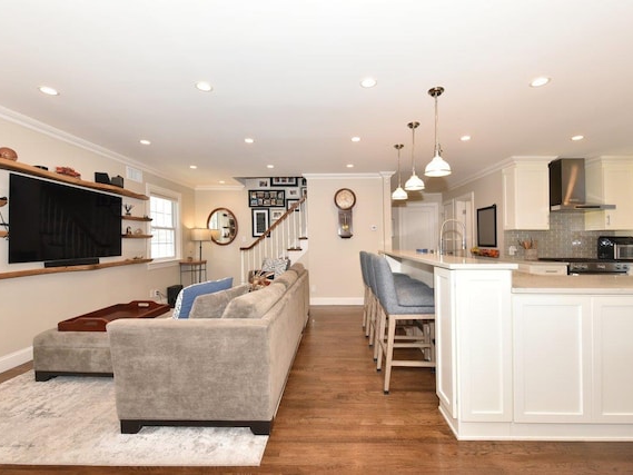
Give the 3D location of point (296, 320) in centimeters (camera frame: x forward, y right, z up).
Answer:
(298, -20, -86)

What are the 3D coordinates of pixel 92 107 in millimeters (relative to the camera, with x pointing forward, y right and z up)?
(2748, -2076, 1211)

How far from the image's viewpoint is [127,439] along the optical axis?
1807 mm

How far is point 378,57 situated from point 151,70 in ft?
5.40

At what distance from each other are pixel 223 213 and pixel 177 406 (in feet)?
17.4

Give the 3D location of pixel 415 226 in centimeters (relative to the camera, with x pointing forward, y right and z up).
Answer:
(731, 254, 28)

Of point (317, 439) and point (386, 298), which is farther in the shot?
point (386, 298)

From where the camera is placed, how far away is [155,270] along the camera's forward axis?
5124 mm

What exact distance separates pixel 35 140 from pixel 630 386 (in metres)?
5.41

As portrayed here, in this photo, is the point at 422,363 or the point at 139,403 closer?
the point at 139,403

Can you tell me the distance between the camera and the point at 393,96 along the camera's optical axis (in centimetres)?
250

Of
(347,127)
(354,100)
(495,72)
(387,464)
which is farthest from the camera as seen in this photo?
(347,127)

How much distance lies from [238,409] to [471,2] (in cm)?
269

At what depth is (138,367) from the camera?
183cm

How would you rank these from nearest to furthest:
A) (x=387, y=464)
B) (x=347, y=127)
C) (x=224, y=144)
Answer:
(x=387, y=464), (x=347, y=127), (x=224, y=144)

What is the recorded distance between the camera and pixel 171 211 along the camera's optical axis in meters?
5.87

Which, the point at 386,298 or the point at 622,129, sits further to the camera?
the point at 622,129

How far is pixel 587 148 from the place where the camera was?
3895 mm

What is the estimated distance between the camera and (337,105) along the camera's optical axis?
2.66 m

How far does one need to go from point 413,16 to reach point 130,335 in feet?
8.25

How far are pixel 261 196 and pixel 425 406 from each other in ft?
18.1

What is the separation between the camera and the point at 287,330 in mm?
2429

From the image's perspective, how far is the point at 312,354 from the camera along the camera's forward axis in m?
3.11
